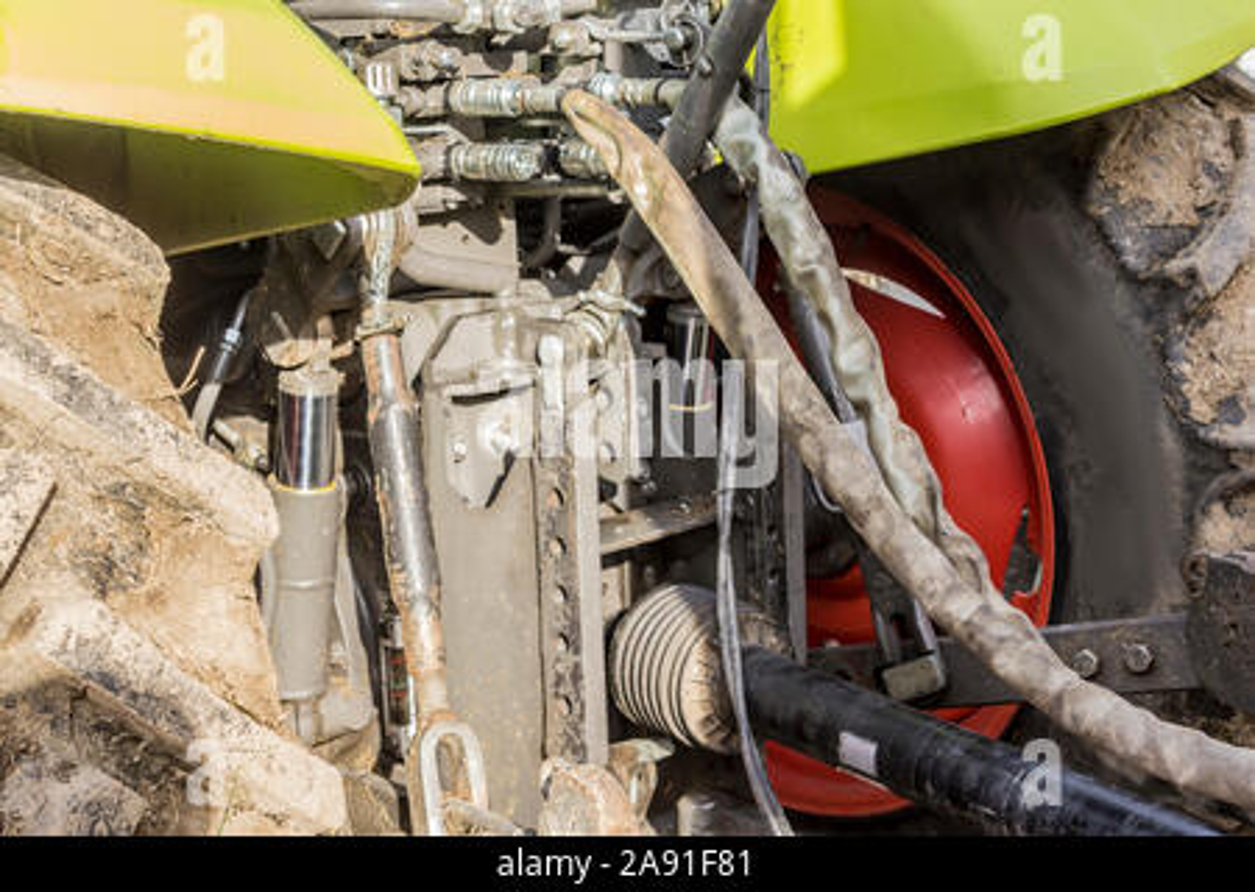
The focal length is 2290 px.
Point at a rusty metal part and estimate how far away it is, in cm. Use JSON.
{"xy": [408, 542], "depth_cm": 252.8}
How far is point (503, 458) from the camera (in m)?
2.595
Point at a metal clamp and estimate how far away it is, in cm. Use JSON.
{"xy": [436, 773], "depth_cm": 246.1}
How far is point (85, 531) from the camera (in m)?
2.049
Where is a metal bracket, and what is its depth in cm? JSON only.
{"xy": [1072, 642], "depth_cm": 248.6}
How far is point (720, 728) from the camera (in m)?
2.615
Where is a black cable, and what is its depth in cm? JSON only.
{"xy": [732, 625], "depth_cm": 250.7}
